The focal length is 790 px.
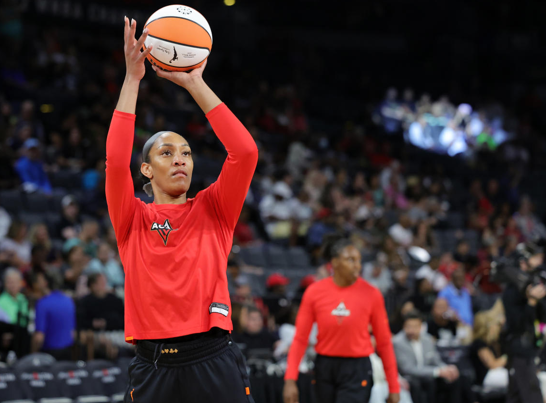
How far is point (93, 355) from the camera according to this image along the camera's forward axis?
28.8 ft

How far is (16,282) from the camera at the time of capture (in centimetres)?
871

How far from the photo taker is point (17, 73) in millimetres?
14369

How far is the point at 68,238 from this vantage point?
10.9 meters

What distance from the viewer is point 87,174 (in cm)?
1239

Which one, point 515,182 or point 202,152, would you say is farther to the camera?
point 515,182

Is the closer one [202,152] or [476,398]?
[476,398]

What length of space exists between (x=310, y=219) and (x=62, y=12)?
780cm

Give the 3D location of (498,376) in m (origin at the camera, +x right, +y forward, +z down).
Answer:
(2.58, 9.00, 2.00)

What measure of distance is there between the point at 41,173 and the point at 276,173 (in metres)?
4.51

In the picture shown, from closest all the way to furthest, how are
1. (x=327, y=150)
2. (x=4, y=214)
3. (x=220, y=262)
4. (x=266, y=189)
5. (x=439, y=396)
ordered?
(x=220, y=262) → (x=439, y=396) → (x=4, y=214) → (x=266, y=189) → (x=327, y=150)

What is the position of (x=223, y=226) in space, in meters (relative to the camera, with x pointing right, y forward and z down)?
(-0.23, 3.59, 0.11)

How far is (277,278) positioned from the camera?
11271 millimetres

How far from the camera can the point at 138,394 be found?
11.1ft

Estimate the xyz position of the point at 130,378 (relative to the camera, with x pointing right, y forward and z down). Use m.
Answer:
(-0.63, 3.48, 0.78)

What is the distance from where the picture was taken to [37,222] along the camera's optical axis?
11324mm

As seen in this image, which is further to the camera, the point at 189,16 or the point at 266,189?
the point at 266,189

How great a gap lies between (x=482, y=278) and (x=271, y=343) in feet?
20.3

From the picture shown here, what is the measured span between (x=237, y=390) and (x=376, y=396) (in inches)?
193

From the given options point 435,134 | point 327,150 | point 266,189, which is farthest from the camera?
point 435,134

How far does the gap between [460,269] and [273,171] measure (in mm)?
4686

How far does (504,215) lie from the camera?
17.1 meters

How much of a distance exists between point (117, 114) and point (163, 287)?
0.76m
